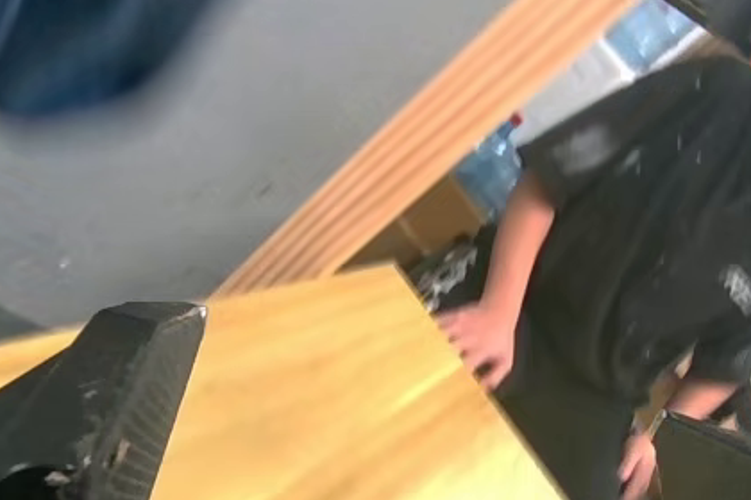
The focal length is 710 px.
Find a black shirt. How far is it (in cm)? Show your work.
Location: (671, 252)
Opposite edges: (594, 106), (749, 372)
Span in the image = sqrt((749 - 594)**2 + (372 - 106)**2) = 308 px
True span ~ 42.1 cm
Distance from the camera = focal length * true span / span in the image = 710 * 42.1 / 308 = 97.0 cm
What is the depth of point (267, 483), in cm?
32.4
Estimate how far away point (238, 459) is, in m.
0.32
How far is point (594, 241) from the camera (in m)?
0.95
